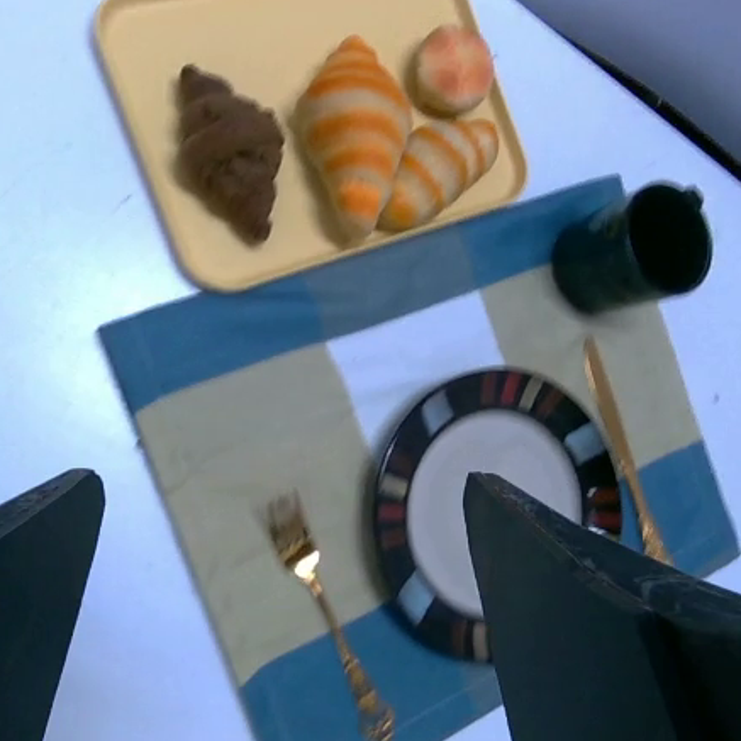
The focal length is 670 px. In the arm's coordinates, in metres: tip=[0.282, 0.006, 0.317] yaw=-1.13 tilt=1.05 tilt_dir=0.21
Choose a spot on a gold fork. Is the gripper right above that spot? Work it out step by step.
Gold fork: pixel (289, 531)
Where the gripper would land: (125, 490)
Gap right in the image ≈ 0.112 m
Gap up in the image ≈ -0.027 m
Image right, in the arm's axes = (cos(yaw), sin(yaw)) = (cos(-1.13), sin(-1.13)) = (0.427, -0.904)
Image up, in the arm's axes = (-sin(yaw), cos(yaw)) = (0.904, 0.427)
Move = gap right * image right + gap up * image up = 0.112 * (0.427, -0.904) + (-0.027) * (0.904, 0.427) = (0.023, -0.113) m
Target = tip + move = (0.282, 0.006) + (0.023, -0.113) = (0.305, -0.107) m
Length of the move = sqrt(0.023^2 + (-0.113)^2) = 0.115 m
Lined up (within 0.02 m)? 0.115 >= 0.02, so no
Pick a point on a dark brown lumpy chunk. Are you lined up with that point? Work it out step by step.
Dark brown lumpy chunk: pixel (233, 138)
Where the gripper would land: (125, 490)
Gap right in the image ≈ 0.054 m
Gap up in the image ≈ 0.227 m
Image right, in the arm's axes = (cos(yaw), sin(yaw)) = (cos(-1.13), sin(-1.13)) = (0.427, -0.904)
Image up, in the arm's axes = (-sin(yaw), cos(yaw)) = (0.904, 0.427)
Move = gap right * image right + gap up * image up = 0.054 * (0.427, -0.904) + 0.227 * (0.904, 0.427) = (0.228, 0.048) m
Target = tip + move = (0.282, 0.006) + (0.228, 0.048) = (0.510, 0.054) m
Length of the move = sqrt(0.228^2 + 0.048^2) = 0.233 m
Lined up (within 0.02 m)? 0.233 >= 0.02, so no
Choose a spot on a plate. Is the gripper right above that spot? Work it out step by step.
Plate: pixel (507, 423)
Where the gripper would land: (125, 490)
Gap right in the image ≈ 0.289 m
Gap up in the image ≈ 0.054 m
Image right, in the arm's axes = (cos(yaw), sin(yaw)) = (cos(-1.13), sin(-1.13)) = (0.427, -0.904)
Image up, in the arm's axes = (-sin(yaw), cos(yaw)) = (0.904, 0.427)
Move = gap right * image right + gap up * image up = 0.289 * (0.427, -0.904) + 0.054 * (0.904, 0.427) = (0.172, -0.238) m
Target = tip + move = (0.282, 0.006) + (0.172, -0.238) = (0.454, -0.232) m
Length of the move = sqrt(0.172^2 + (-0.238)^2) = 0.294 m
Lined up (within 0.02 m)? 0.294 >= 0.02, so no
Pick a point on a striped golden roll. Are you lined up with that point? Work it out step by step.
Striped golden roll: pixel (446, 158)
Where the gripper would land: (125, 490)
Gap right in the image ≈ 0.219 m
Gap up in the image ≈ 0.247 m
Image right, in the arm's axes = (cos(yaw), sin(yaw)) = (cos(-1.13), sin(-1.13)) = (0.427, -0.904)
Image up, in the arm's axes = (-sin(yaw), cos(yaw)) = (0.904, 0.427)
Move = gap right * image right + gap up * image up = 0.219 * (0.427, -0.904) + 0.247 * (0.904, 0.427) = (0.317, -0.093) m
Target = tip + move = (0.282, 0.006) + (0.317, -0.093) = (0.599, -0.087) m
Length of the move = sqrt(0.317^2 + (-0.093)^2) = 0.330 m
Lined up (within 0.02 m)? 0.330 >= 0.02, so no
